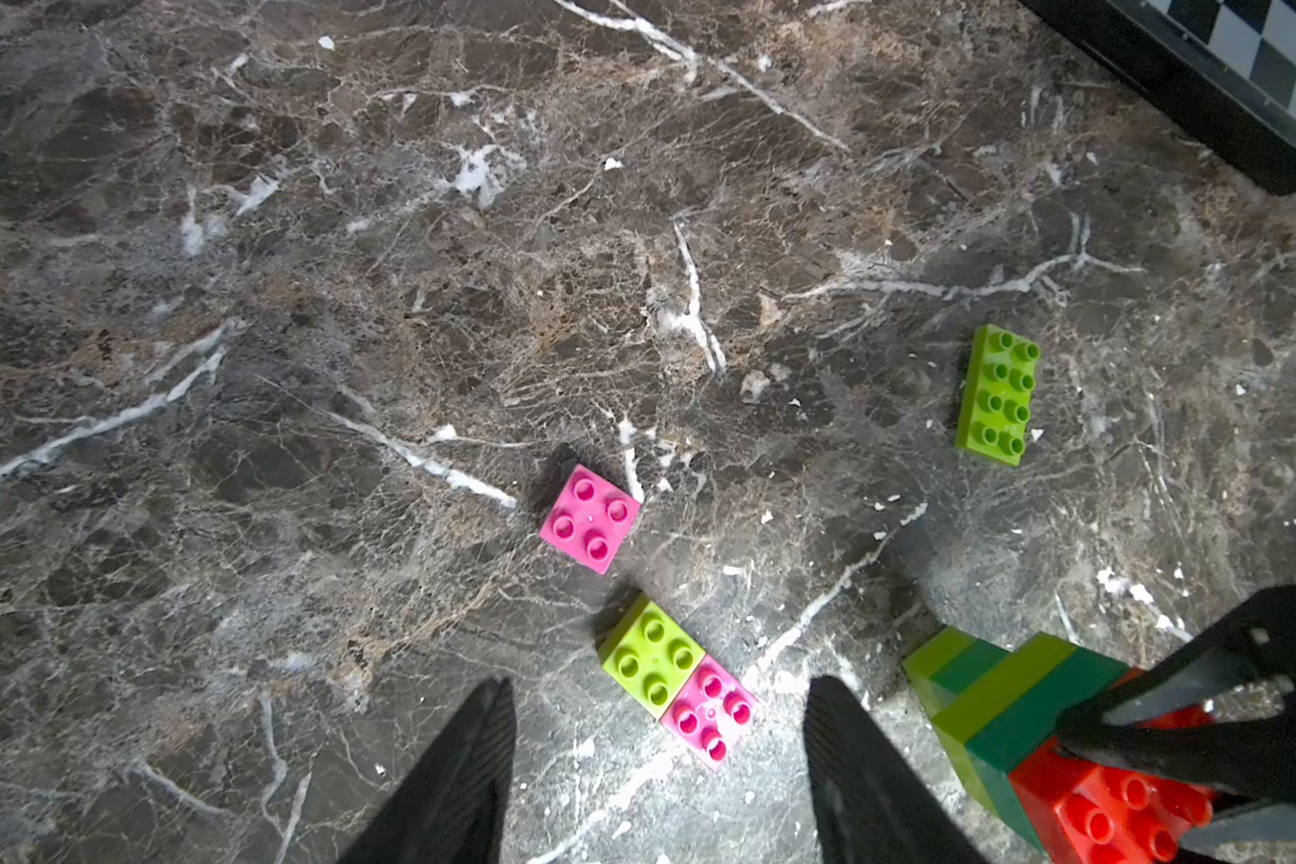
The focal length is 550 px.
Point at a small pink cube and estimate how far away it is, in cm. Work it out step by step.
Position in the image: (590, 520)
Edges: (557, 500), (623, 539)
Apparent span = √((623 - 557)² + (539 - 500)²) = 77 px
Actual span ≈ 3.1 cm
Depth = focal length · actual span / apparent span = 550 · 3.1 / 77 = 22.1 cm
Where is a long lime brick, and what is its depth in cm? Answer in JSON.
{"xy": [1033, 661], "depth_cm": 22.5}
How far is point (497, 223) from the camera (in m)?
0.254
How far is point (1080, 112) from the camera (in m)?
0.333
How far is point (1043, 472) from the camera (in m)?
0.297
